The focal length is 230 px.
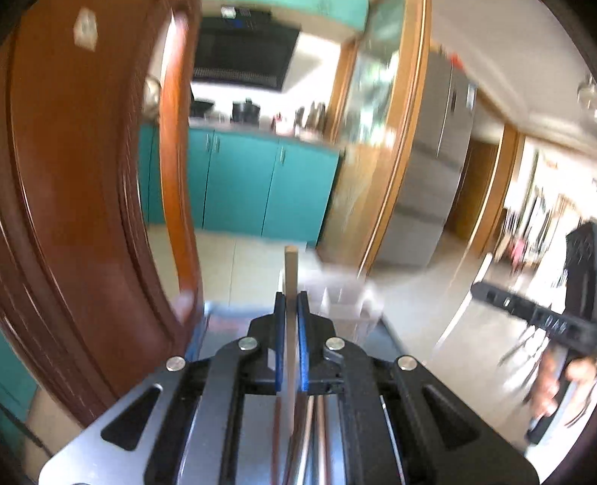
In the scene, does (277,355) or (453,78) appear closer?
(277,355)

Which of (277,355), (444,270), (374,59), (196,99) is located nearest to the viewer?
(277,355)

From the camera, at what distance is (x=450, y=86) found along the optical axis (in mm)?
1184

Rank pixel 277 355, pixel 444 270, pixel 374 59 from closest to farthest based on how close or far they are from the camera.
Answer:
pixel 277 355
pixel 374 59
pixel 444 270

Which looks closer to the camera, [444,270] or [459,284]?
[459,284]

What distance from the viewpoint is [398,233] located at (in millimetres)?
1652

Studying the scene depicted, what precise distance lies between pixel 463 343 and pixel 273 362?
1.74m

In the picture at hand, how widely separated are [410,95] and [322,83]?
1.18m

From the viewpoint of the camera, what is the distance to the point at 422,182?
1.51m

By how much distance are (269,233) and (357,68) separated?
4.712 feet

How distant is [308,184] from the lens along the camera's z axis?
154.1 cm

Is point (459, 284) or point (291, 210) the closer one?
point (291, 210)

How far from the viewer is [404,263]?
5.903ft

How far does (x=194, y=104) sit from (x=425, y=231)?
1.99 meters

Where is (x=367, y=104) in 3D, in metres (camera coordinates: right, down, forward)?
(0.432, -0.847, 1.212)

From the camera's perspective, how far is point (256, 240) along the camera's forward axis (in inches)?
65.53

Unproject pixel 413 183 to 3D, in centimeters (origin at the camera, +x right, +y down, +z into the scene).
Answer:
(83.3, -42.3, 149.8)

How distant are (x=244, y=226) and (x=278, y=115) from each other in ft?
3.09

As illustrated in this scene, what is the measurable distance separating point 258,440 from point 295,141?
148.3 centimetres

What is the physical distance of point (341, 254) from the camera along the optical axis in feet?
4.39

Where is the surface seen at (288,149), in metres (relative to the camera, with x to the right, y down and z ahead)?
(-0.060, -0.598, 1.407)

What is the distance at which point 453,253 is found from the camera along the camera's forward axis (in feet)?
9.37

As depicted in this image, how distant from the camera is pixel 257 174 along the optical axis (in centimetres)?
144.6
